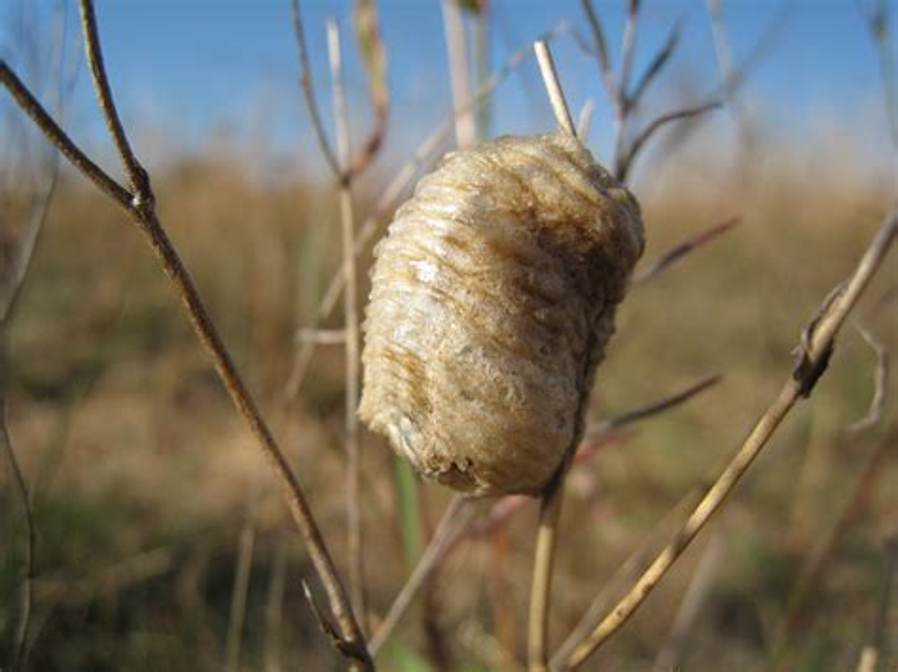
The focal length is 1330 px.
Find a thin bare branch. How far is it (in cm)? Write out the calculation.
Location: (351, 326)
Opposite edges: (334, 19), (362, 627)
Size in the image = sqrt((362 - 334)^2 + (627 - 19)^2) = 609 px
Actual size: about 6.1 cm
Distance = focal length * actual size / size in the image = 1330 * 6.1 / 609 = 13.3 cm
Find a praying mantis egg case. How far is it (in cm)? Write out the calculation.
Location: (497, 309)
Opposite edges: (440, 479), (554, 135)
Size in the image = sqrt((554 - 440)^2 + (479 - 135)^2) = 362 px
Actual size: about 2.7 cm
Distance = focal length * actual size / size in the image = 1330 * 2.7 / 362 = 9.9 cm
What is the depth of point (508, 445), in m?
0.10
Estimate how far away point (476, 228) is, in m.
0.10
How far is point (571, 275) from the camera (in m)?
0.10
